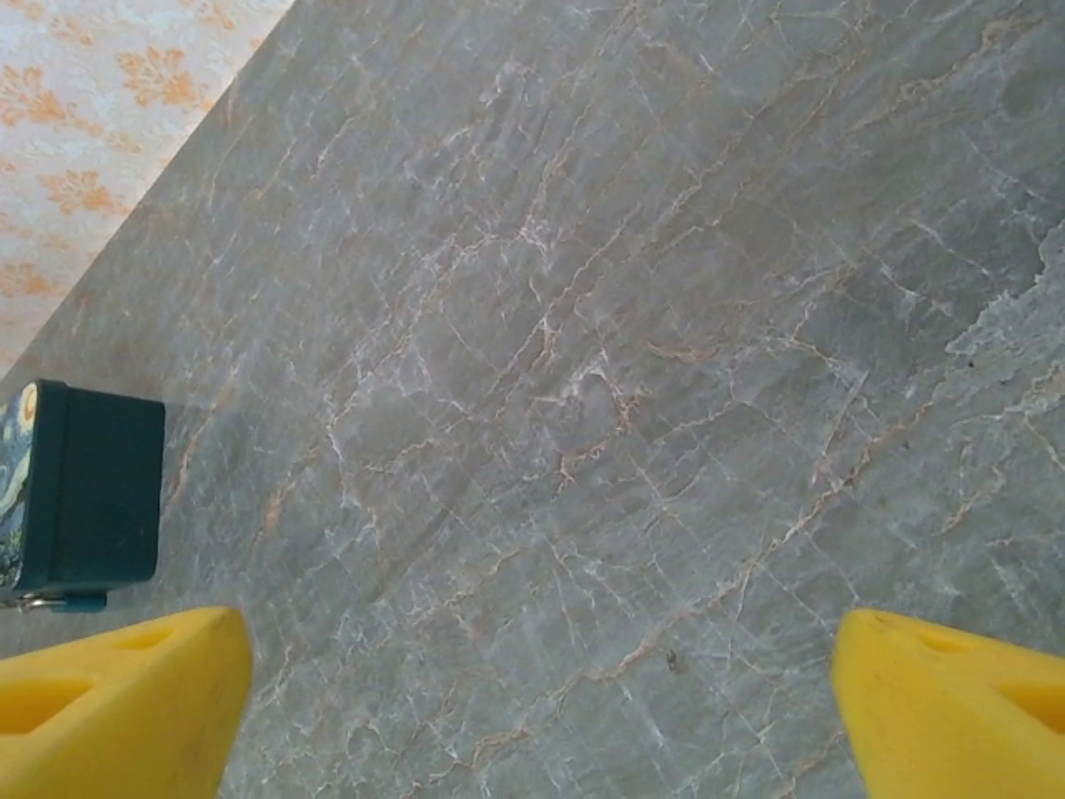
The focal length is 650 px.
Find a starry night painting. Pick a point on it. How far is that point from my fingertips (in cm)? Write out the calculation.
Where the fingertips would meet: pixel (541, 638), depth ~ 9.3 cm
Starry night painting: pixel (17, 415), depth ~ 40.7 cm
Ahead = object depth - fingertip depth = 40.7 - 9.3 = 31.4 cm
Right of the fingertips ~ -33.1 cm
Down from the fingertips ~ -2.2 cm
Straight-line distance = sqrt(ahead**2 + right**2 + down**2) = sqrt(31.4**2 + (-33.1)**2 + (-2.2)**2) = 45.7 cm
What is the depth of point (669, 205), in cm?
23.6
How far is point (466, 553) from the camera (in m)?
0.264
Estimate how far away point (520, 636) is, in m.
0.241
